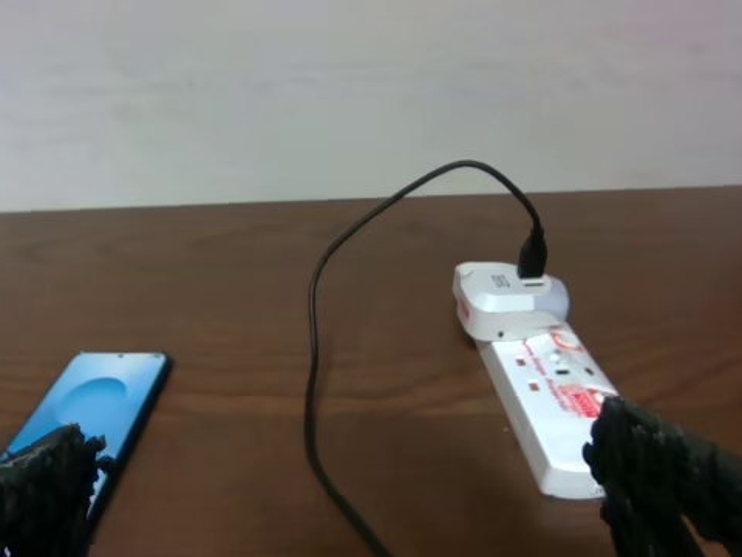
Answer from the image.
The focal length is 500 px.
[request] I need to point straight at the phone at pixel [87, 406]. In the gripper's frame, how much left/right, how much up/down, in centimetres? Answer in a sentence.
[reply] In the gripper's frame, pointing the fingers straight at the phone at pixel [87, 406] calls for a shift of 15.5 centimetres left and 14.1 centimetres down.
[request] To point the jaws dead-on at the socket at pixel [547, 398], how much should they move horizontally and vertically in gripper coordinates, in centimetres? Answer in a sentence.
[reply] The alignment correction needed for the socket at pixel [547, 398] in the gripper frame is 12.9 centimetres right and 11.3 centimetres down.
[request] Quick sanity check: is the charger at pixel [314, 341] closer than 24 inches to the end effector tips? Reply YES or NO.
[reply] YES.
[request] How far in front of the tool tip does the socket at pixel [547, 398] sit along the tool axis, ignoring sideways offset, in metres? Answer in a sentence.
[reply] Only counting the approach direction, the socket at pixel [547, 398] is forward of the fingertip plane by 0.163 metres.
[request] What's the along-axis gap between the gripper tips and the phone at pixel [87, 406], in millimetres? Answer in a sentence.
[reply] The axial distance from the jaws to the phone at pixel [87, 406] is 189 millimetres.
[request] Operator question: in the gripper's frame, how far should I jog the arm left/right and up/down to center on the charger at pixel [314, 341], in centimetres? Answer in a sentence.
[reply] Aligning the claw with the charger at pixel [314, 341] in the tool frame takes 0.8 centimetres left and 13.0 centimetres down.
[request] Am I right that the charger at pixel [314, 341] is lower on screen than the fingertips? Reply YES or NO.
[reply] NO.
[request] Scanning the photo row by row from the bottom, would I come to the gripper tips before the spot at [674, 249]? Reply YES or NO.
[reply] YES.
